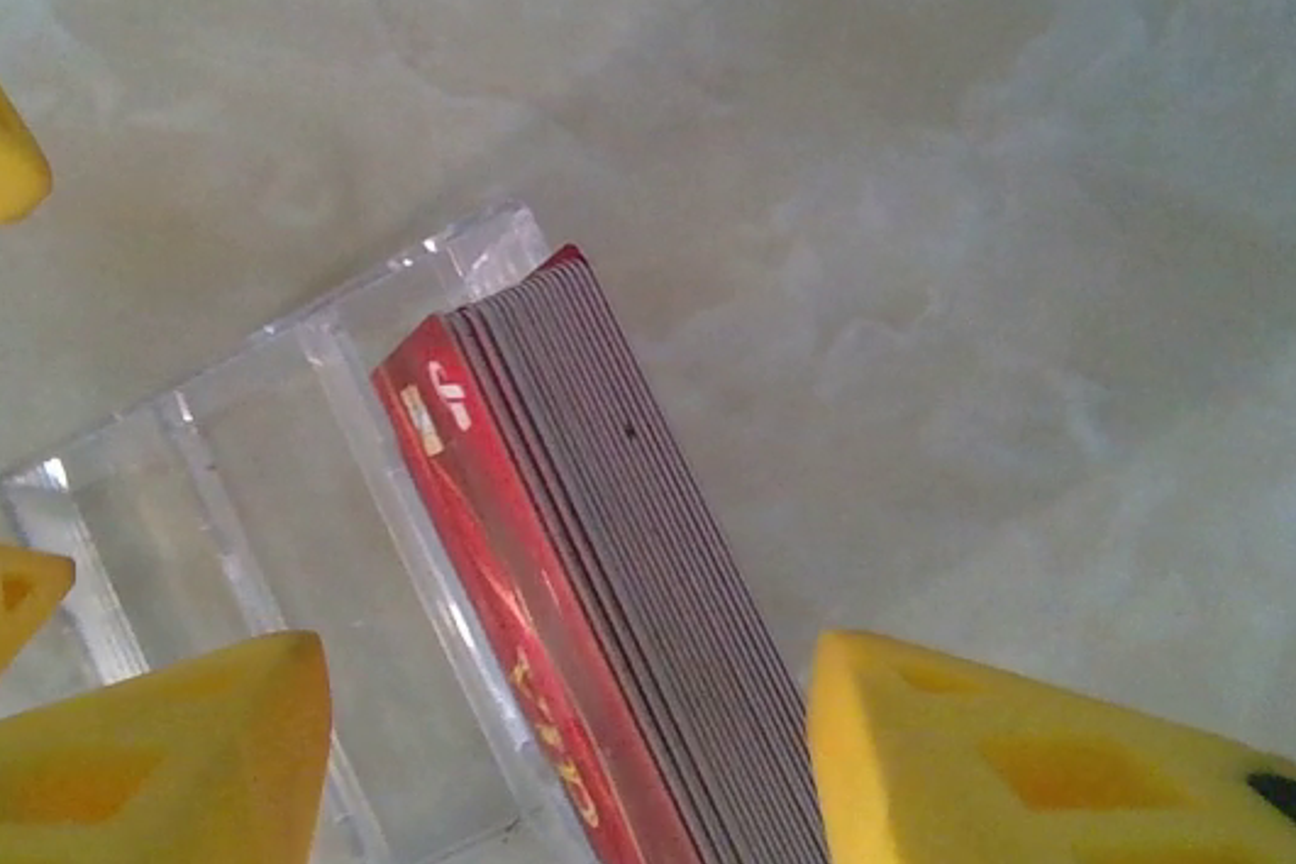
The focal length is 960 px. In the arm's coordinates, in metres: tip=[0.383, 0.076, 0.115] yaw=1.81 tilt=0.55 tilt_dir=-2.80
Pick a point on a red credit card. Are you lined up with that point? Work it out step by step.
Red credit card: pixel (457, 455)
Where the gripper would land: (581, 625)
Error right in the image ≈ -0.018 m
Error up in the image ≈ 0.020 m
Image right, in the arm's axes = (cos(yaw), sin(yaw)) = (cos(1.81), sin(1.81)) = (-0.237, 0.972)
Image up, in the arm's axes = (-sin(yaw), cos(yaw)) = (-0.972, -0.237)
Move = error right * image right + error up * image up = -0.018 * (-0.237, 0.972) + 0.020 * (-0.972, -0.237) = (-0.015, -0.022) m
Target = tip + move = (0.383, 0.076) + (-0.015, -0.022) = (0.368, 0.054) m
Length of the move = sqrt((-0.015)^2 + (-0.022)^2) = 0.027 m
Lined up (within 0.02 m)? 0.027 >= 0.02, so no
